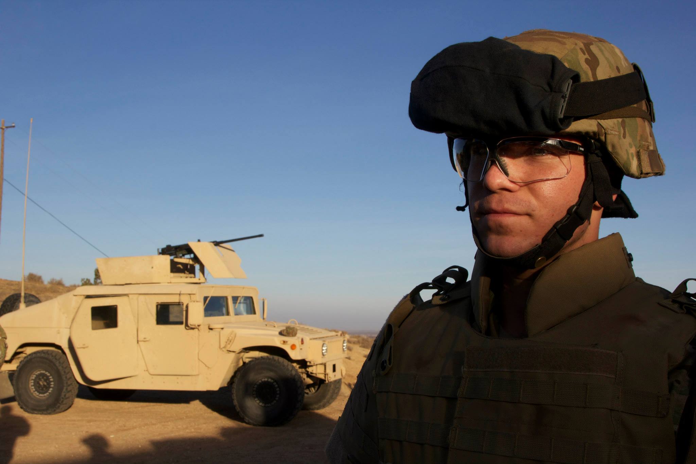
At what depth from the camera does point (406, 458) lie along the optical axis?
4.30 ft

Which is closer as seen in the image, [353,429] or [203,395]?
[353,429]

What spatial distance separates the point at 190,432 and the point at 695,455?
7.29 meters

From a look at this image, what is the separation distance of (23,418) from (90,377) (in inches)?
44.4

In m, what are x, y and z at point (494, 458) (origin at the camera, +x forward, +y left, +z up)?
(1.17, -0.29, -0.44)

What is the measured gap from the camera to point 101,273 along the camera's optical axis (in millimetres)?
9156

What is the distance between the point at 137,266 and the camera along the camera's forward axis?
9.07 metres

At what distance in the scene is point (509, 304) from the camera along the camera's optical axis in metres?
1.45

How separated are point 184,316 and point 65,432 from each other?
2005 millimetres

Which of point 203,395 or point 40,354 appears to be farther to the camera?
point 203,395

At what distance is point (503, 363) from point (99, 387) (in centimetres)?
848

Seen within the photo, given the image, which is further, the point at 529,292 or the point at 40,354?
the point at 40,354

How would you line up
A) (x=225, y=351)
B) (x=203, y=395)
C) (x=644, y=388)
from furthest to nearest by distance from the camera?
(x=203, y=395) > (x=225, y=351) > (x=644, y=388)

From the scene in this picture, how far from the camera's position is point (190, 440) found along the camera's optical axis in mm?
7094

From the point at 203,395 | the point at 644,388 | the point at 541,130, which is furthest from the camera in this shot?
the point at 203,395

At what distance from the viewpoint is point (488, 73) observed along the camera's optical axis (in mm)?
1272

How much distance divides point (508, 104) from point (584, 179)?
286 millimetres

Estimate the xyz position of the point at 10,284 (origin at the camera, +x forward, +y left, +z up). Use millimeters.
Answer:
(26344, 14904, -2320)

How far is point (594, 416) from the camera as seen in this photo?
1.10 meters

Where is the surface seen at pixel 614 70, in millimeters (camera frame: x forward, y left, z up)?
(1397, -626, 380)

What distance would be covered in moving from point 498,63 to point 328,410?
839 cm

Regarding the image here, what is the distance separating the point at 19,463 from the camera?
6.14 m

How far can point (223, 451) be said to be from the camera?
6570 millimetres
